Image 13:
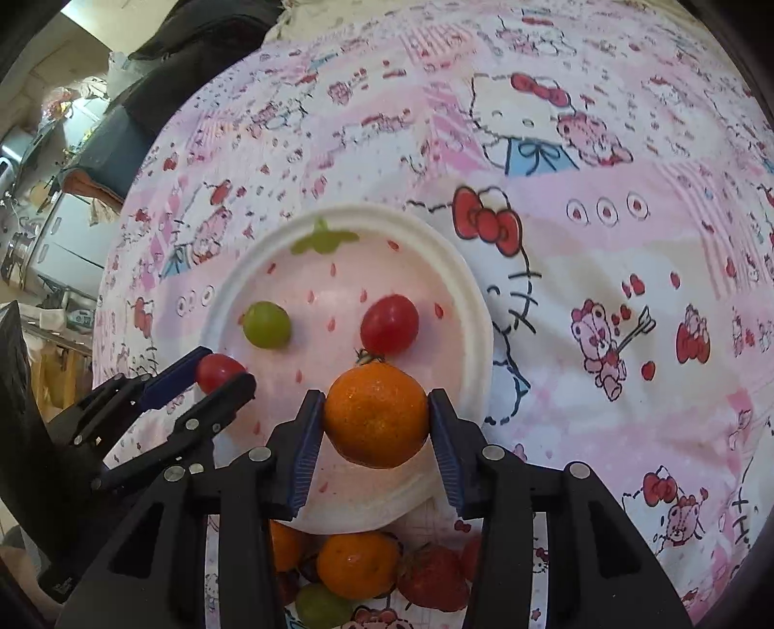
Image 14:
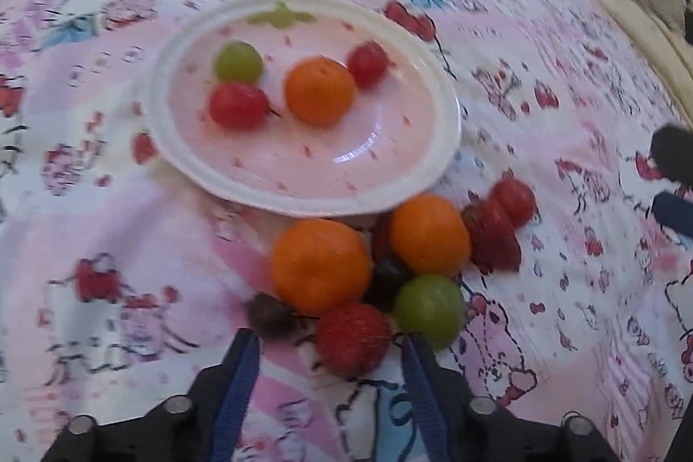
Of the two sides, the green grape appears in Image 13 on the left.
